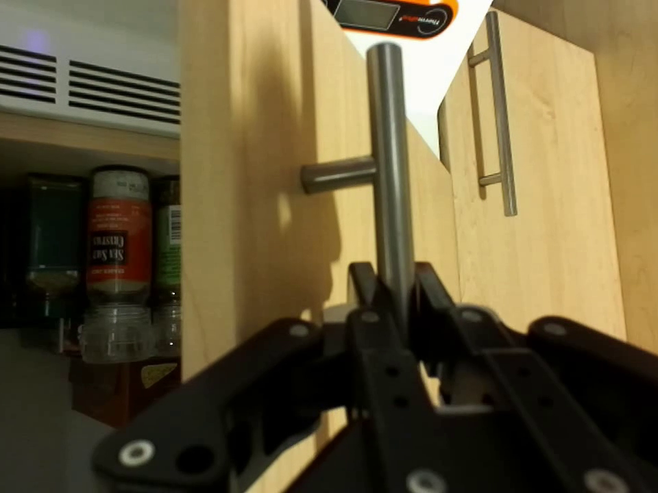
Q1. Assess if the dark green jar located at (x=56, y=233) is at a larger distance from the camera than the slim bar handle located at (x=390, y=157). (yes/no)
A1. Yes

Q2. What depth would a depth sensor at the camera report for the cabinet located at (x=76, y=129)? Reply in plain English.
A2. Maybe 309 millimetres.

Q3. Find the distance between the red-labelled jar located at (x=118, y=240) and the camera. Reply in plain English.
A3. 336 millimetres.

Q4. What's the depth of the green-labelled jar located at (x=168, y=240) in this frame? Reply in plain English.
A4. Looks like 373 millimetres.

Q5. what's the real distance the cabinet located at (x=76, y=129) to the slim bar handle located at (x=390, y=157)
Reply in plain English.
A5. 239 millimetres or so.

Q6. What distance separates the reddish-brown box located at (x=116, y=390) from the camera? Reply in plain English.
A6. Roughly 429 millimetres from the viewpoint.

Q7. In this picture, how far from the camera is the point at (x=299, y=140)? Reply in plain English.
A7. 174 millimetres or so.

